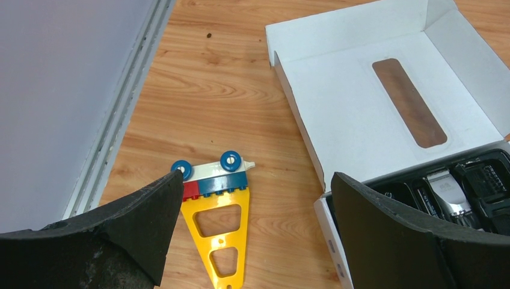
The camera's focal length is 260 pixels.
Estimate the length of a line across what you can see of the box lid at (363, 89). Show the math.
Actual size ≈ 27.3 cm
Opposite edges: (292, 110), (493, 51)
Size in pixels = sqrt((493 - 292)^2 + (110 - 51)^2) = 209 px
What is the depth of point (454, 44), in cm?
37.9
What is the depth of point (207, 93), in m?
0.438
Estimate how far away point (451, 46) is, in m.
0.383
